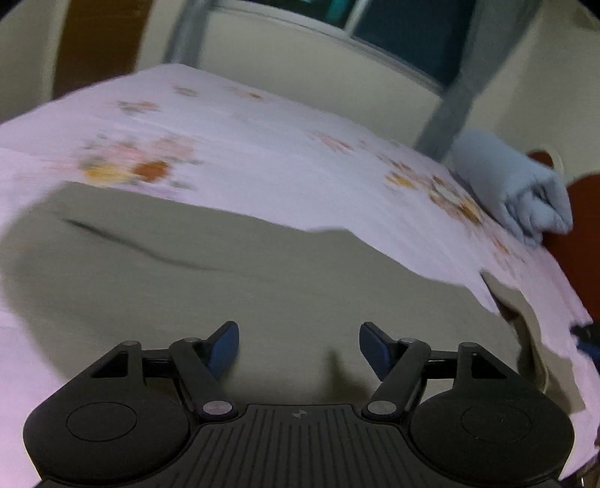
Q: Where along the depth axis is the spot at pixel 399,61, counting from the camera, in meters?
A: 1.36m
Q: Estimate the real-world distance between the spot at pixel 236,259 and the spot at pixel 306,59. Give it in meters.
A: 1.61m
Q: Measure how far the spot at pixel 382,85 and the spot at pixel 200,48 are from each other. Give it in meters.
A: 1.13m
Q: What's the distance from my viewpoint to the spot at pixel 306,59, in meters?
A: 1.35m
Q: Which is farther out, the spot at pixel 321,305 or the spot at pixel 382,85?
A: the spot at pixel 382,85
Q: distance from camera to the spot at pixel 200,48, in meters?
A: 1.24m
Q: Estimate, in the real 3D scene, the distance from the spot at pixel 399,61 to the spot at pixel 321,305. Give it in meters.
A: 1.80m
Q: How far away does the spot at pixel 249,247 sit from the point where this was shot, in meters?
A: 0.27m
